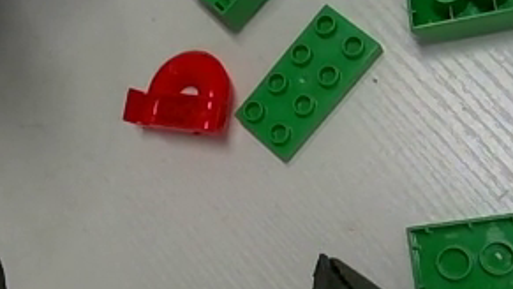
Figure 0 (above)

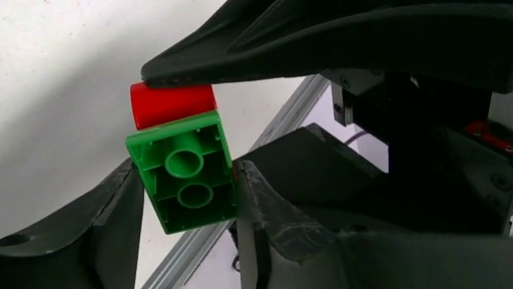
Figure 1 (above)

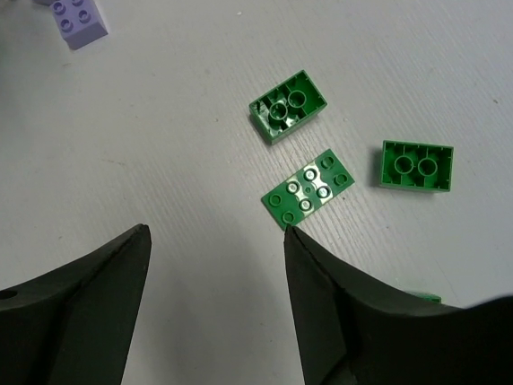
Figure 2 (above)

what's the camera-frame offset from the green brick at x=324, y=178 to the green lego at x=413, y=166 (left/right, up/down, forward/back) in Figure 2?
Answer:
6.0 cm right, then 0.8 cm up, then 1.4 cm back.
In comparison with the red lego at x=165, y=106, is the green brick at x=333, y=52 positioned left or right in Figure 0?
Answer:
Right.
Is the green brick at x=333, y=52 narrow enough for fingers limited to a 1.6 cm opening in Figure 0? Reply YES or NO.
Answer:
NO.
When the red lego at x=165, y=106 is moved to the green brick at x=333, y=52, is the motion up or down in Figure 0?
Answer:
Up.
